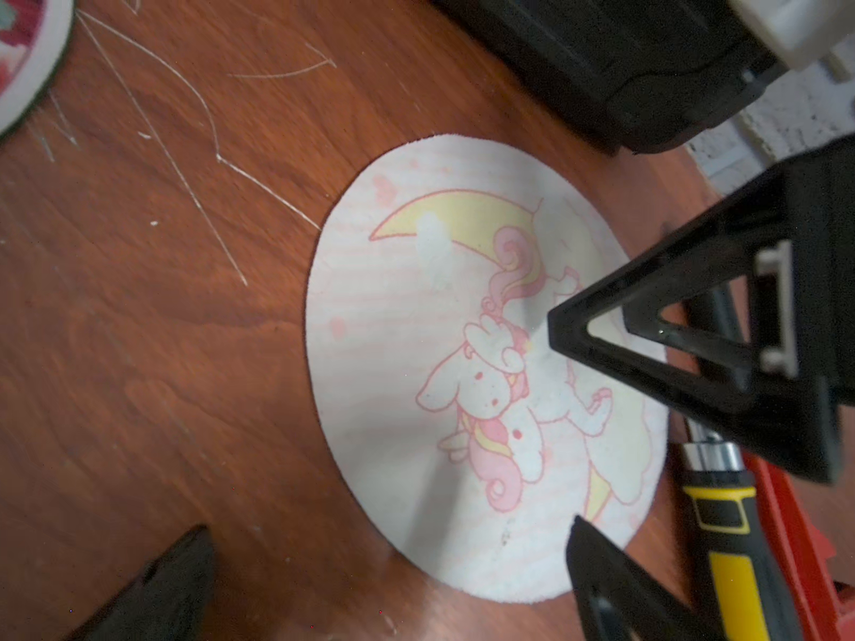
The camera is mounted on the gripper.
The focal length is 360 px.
Relative to the end effector, the pink unicorn coaster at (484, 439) falls on the right.
For the fingertips to be even with the pink unicorn coaster, the arm must advance four centimetres.
